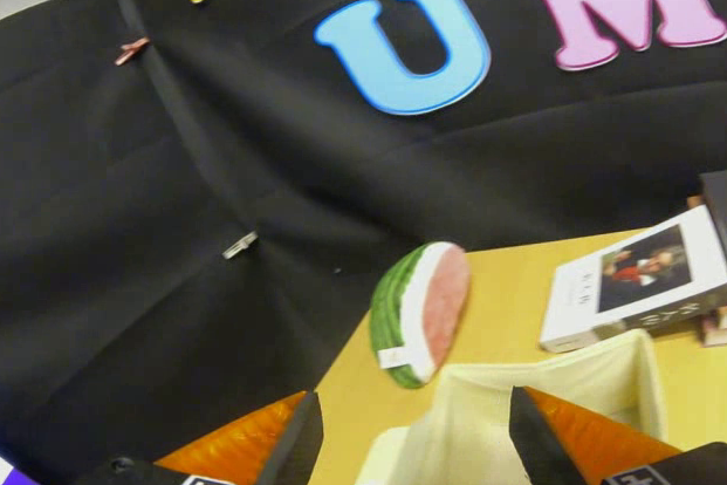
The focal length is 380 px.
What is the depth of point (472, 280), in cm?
77.5
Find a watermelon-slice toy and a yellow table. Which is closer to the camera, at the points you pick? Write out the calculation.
Watermelon-slice toy: at (420, 309), depth ≈ 58.7 cm
Yellow table: at (711, 378), depth ≈ 33.7 cm
Depths: 33.7 < 58.7
Closer to the camera: yellow table
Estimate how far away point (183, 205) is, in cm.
88.7
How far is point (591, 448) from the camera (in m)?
0.092
